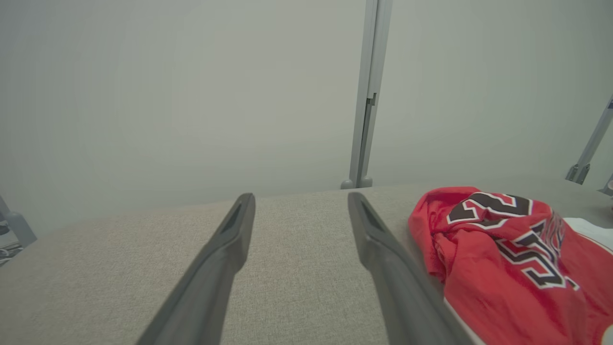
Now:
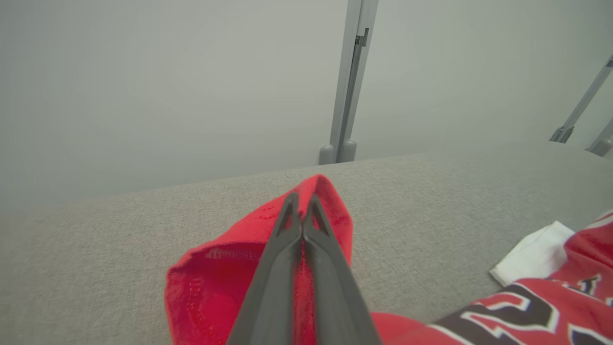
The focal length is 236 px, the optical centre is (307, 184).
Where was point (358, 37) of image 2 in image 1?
[368, 99]
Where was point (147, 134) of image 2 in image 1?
[213, 169]
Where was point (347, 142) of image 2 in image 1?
[364, 178]
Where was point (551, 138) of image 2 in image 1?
[567, 175]
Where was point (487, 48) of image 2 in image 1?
[480, 100]
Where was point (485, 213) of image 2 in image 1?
hidden
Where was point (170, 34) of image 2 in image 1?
[237, 103]
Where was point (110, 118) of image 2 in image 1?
[191, 157]
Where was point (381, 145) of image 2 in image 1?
[395, 181]
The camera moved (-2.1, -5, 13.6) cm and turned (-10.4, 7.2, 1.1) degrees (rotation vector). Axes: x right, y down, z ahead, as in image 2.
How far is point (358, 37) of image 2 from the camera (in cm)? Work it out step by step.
Match in image 1: (368, 99)
Lens distortion: small
Without the rotation = (368, 99) rotated by (10.4, -7.2, -1.1) degrees = (339, 49)
Parallax in x = 339 - 358 = -19 px
Pixels from centre = 339 - 307 = 32 px
Depth = (focal length * move right - pixels from centre * move ahead) / parallax = (236 * (-2.1) - 32 * 13.6) / (-19) = (-495.6 - 435.2) / (-19) = -930.8 / (-19) = 49.0 cm
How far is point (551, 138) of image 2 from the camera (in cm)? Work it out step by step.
Match in image 1: (567, 175)
Lens distortion: too large to triangulate
Depth by eye ≈ 92.0 cm
